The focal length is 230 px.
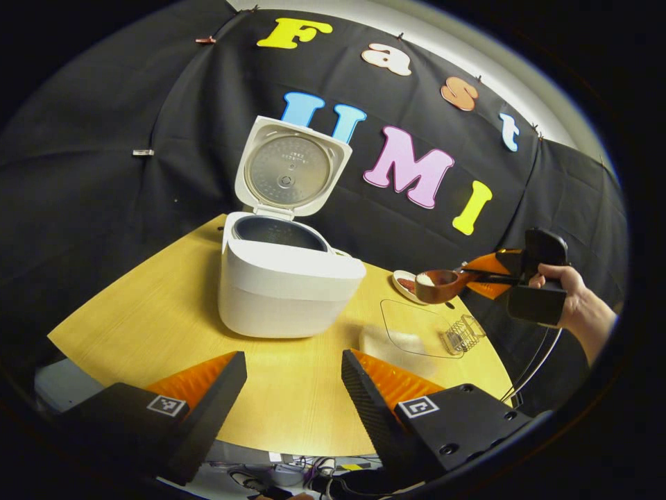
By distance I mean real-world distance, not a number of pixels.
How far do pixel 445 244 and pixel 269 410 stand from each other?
104.5cm

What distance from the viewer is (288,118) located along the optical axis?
671 mm

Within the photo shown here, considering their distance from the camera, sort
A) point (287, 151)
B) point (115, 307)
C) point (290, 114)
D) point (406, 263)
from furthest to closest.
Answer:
point (406, 263) → point (290, 114) → point (287, 151) → point (115, 307)

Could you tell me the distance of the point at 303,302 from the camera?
308 millimetres

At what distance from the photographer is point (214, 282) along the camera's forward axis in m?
0.44

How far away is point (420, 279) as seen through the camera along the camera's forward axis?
0.37 meters

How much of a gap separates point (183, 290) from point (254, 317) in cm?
20.6

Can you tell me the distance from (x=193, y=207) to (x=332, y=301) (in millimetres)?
757

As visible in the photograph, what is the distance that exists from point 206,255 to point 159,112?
71.4cm

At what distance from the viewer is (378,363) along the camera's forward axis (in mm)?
129

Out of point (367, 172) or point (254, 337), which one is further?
point (367, 172)

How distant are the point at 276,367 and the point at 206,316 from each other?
0.557ft

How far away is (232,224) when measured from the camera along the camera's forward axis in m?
0.41

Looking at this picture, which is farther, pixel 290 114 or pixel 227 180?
pixel 227 180

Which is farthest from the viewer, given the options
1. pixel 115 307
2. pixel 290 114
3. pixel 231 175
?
pixel 231 175

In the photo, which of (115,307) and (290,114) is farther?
(290,114)

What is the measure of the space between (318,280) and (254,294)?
0.286 feet

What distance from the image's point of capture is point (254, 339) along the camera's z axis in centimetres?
35.1

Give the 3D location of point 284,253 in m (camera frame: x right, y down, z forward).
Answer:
(-0.066, 0.006, 0.298)

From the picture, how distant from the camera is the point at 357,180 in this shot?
820 mm

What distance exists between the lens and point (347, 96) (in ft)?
2.18

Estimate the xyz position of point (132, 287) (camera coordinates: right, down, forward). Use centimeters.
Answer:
(-39.6, 8.6, 30.1)

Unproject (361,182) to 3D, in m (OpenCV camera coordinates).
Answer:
(0.117, -0.297, 0.826)
